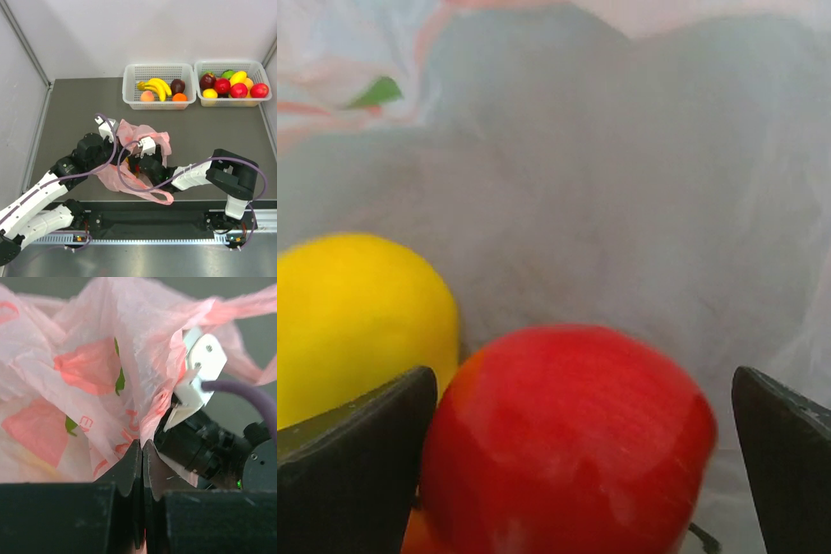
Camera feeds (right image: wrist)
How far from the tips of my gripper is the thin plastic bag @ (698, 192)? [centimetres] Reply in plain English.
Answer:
The distance from the fingertips to the thin plastic bag @ (698, 192) is 10.0 centimetres.
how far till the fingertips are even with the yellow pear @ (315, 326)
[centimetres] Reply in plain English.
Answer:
Moving straight along its axis, the tool tip reaches the level of the yellow pear @ (315, 326) after 0.5 centimetres.
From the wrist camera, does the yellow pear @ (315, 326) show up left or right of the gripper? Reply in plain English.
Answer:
Measured against the claw, the yellow pear @ (315, 326) lies left.
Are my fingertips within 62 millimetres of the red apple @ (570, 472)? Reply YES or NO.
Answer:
YES.
